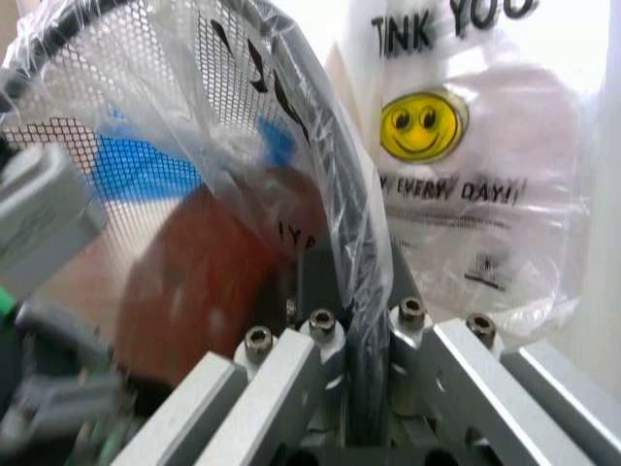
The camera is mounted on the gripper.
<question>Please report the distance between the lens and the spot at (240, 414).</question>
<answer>Somewhere near 0.061 meters.</answer>
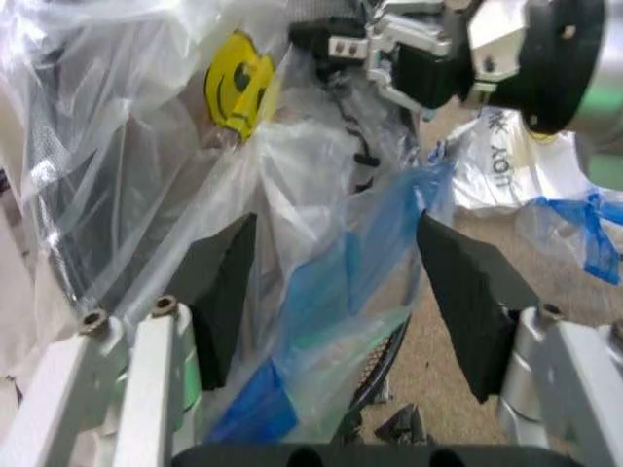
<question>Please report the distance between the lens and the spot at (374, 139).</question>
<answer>Somewhere near 0.243 meters.</answer>
